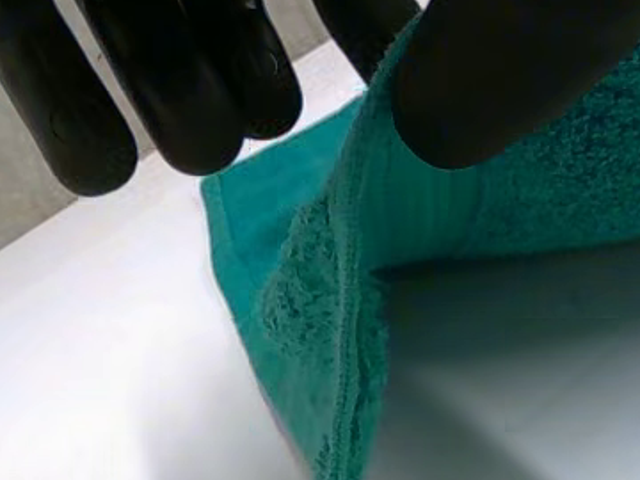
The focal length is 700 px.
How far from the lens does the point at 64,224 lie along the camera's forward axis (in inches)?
23.62

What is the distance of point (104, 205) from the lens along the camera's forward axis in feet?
1.96

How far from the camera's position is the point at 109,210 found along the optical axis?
22.99 inches

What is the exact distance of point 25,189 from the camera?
641 mm

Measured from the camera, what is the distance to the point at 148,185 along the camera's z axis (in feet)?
1.96

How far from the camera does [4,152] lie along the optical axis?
0.62 meters

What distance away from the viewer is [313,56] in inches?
27.28
